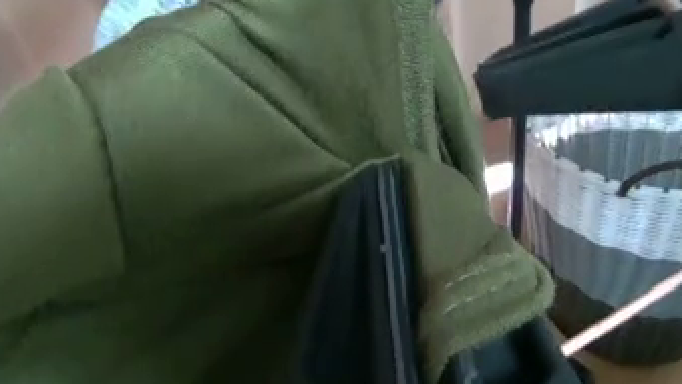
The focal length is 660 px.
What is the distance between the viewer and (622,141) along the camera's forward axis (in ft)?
3.991

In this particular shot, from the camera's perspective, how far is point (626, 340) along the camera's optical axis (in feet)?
3.790

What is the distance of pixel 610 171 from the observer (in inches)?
48.89

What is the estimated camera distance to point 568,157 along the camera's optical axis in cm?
119.1

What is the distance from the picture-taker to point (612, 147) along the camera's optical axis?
1.220 meters

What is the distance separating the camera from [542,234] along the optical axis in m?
1.193

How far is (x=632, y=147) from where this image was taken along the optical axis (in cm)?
122.6

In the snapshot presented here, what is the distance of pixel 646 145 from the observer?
1.225 m

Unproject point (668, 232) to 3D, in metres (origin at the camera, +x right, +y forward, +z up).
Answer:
(0.512, 1.003, -0.063)

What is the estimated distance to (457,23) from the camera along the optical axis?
1.158 metres
